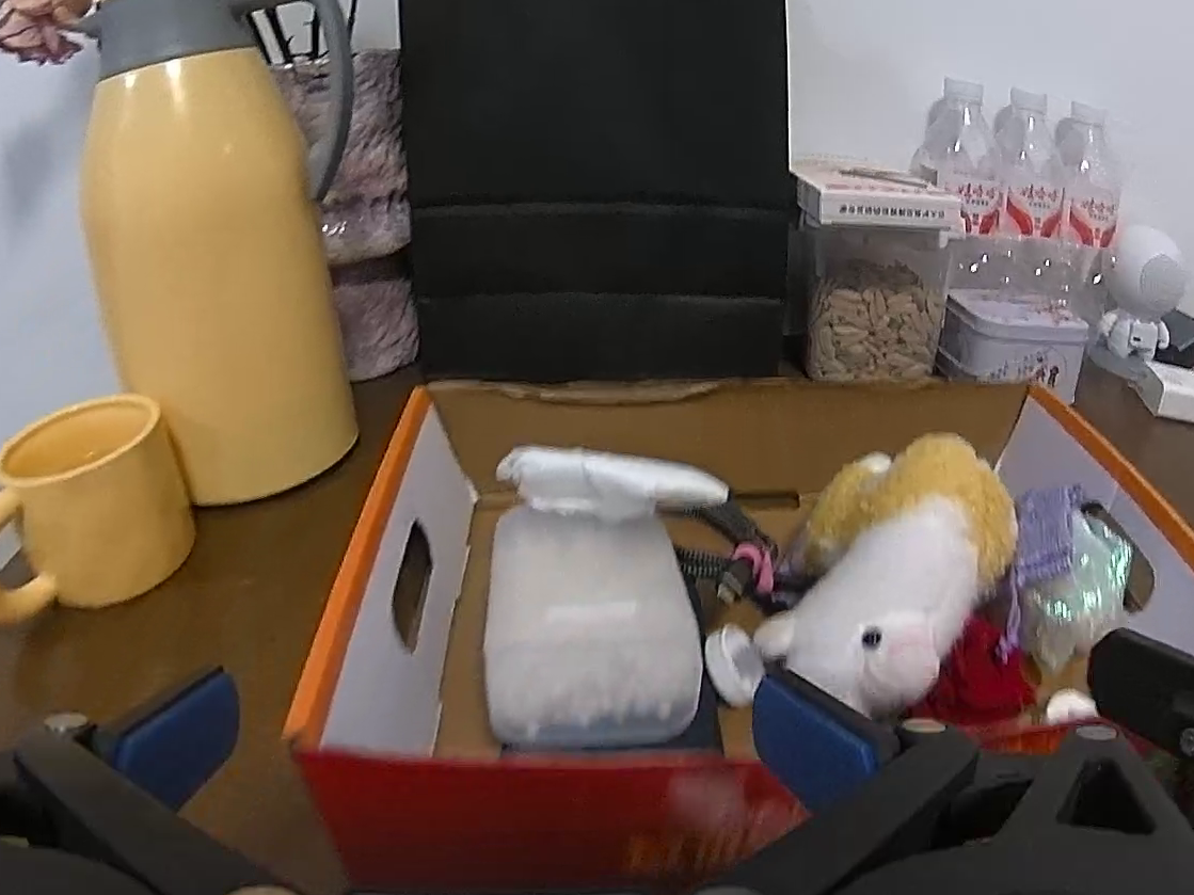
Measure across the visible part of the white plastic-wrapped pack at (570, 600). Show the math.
Actual span ≈ 6.5 cm
Endpoints: (488, 594), (694, 611)
Apparent span = √((694 − 488)² + (611 − 594)²) = 207 px
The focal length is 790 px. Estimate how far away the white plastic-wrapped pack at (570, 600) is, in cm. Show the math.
Depth = focal length × actual span ÷ apparent span = 790 × 6.5 ÷ 207 = 24.8 cm
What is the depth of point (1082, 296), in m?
0.524
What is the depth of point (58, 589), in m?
0.361
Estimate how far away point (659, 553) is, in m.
0.263
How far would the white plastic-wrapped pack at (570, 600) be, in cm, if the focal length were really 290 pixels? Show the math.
Depth = focal length × actual span ÷ apparent span = 290 × 6.5 ÷ 207 = 9.1 cm
